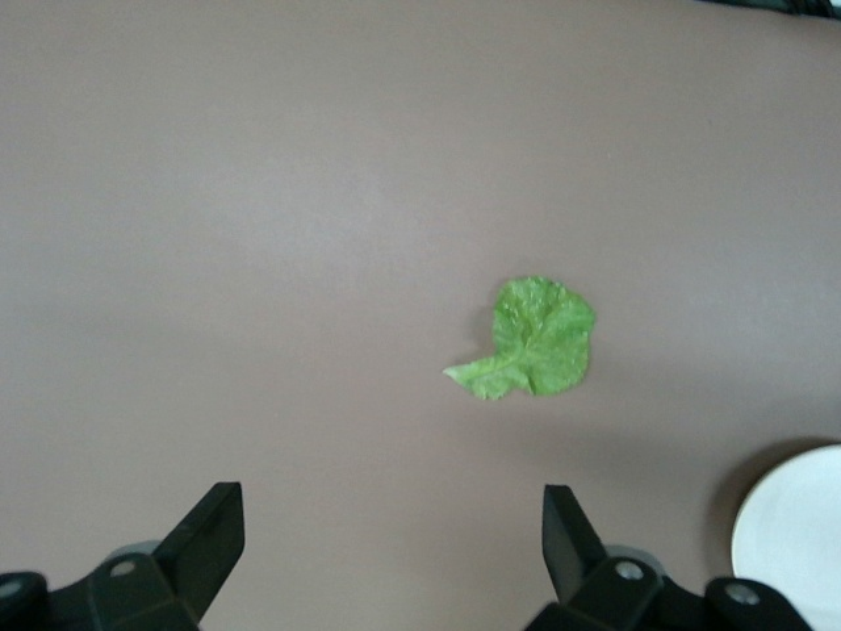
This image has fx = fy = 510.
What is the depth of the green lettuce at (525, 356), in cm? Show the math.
Actual span: about 14.2 cm
Edges: (496, 399), (570, 292)
Span in pixels = sqrt((570 - 496)^2 + (399 - 292)^2) = 130 px
Distance from the camera = focal length * actual span / span in pixels = 510 * 14.2 / 130 = 55.7 cm
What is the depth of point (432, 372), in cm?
57.5
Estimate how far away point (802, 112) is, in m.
0.52
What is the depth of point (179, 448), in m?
0.61
